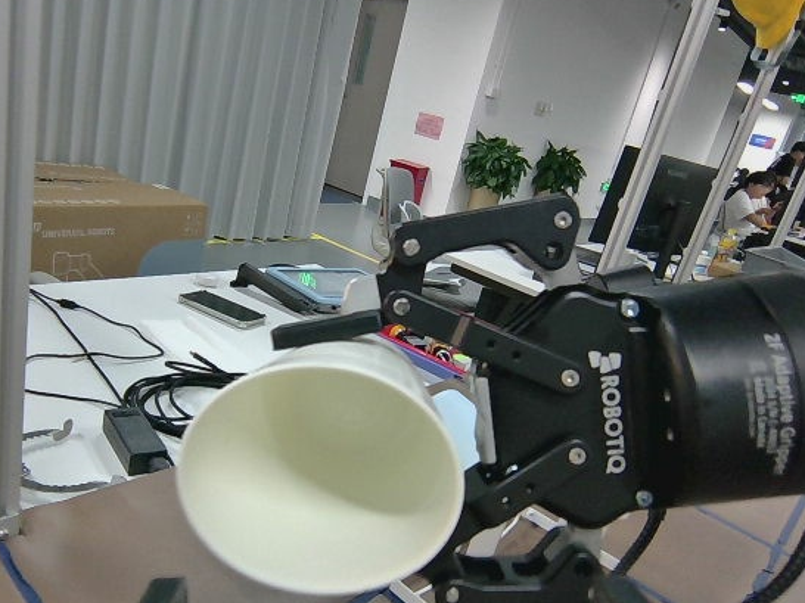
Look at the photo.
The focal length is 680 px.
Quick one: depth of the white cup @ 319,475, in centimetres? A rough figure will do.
I'd say 24 cm.
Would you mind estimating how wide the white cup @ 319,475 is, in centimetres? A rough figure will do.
Roughly 8 cm.
